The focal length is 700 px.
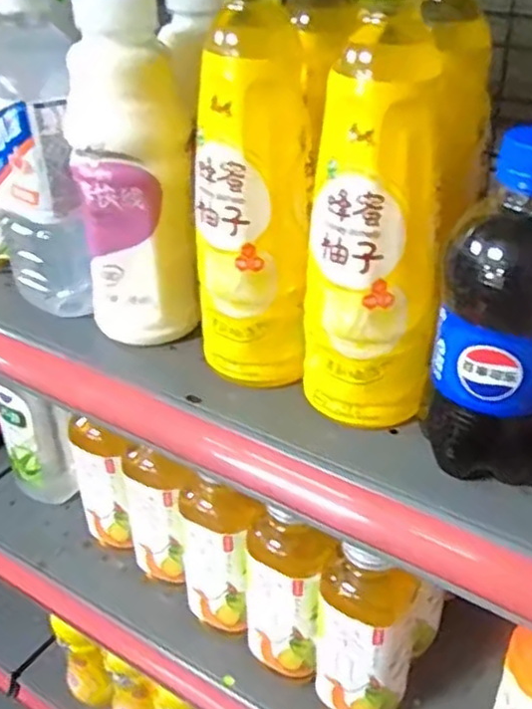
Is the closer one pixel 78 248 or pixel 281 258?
pixel 281 258

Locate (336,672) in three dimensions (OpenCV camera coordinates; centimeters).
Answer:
(4.9, 22.2, 49.0)

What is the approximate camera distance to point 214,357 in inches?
15.84

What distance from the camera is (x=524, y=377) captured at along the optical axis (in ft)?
0.957

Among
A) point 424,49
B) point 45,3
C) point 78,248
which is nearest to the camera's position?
point 424,49

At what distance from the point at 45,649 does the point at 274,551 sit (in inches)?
21.07

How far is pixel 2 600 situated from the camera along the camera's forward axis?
983 mm

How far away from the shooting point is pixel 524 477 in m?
0.325

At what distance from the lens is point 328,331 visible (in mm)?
341

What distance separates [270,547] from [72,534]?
0.893 ft

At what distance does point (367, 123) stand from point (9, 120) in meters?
0.217

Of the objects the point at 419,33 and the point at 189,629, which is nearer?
the point at 419,33

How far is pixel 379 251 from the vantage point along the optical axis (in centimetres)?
31.2

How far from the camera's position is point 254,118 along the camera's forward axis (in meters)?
0.325

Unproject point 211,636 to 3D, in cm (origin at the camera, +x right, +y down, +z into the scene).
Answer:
(-4.6, 24.2, 60.8)

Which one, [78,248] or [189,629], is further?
[189,629]

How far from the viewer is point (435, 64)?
0.284 m

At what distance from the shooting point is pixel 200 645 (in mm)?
610

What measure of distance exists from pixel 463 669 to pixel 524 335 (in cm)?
35.7

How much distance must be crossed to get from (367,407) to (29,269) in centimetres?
24.7

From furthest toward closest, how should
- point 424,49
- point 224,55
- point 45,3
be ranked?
point 45,3, point 224,55, point 424,49

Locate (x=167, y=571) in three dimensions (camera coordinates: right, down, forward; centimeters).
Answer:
(-8.3, 18.4, 60.4)

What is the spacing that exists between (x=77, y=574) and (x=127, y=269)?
364mm
